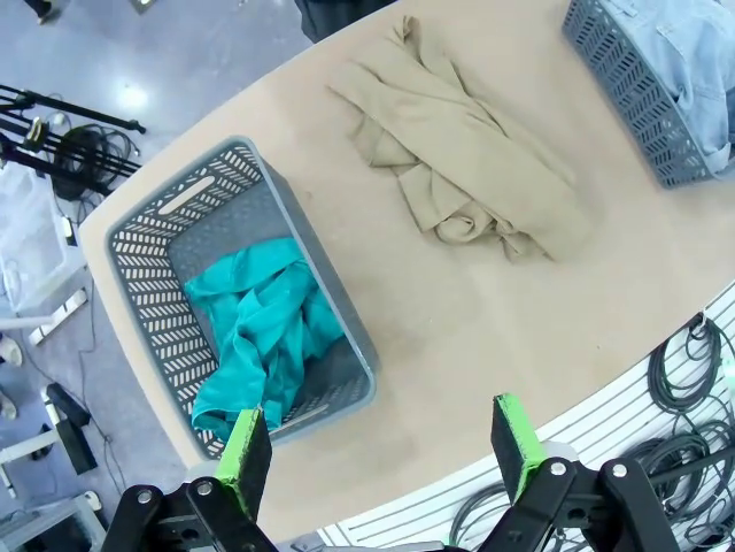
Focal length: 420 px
Input: does pixel [587, 372] sit closer to the lens than pixel [178, 528] does
(yes/no)
Output: no
Input: Quick one: depth of pixel [609, 489]?
Output: roughly 8 centimeters
Input: What's the range from the camera to pixel [412, 104]?
Output: roughly 45 centimeters
Input: Find the depth of pixel [454, 16].
Output: roughly 49 centimeters
Input: Guess how far pixel [287, 66] is from the lens.
Output: roughly 52 centimeters
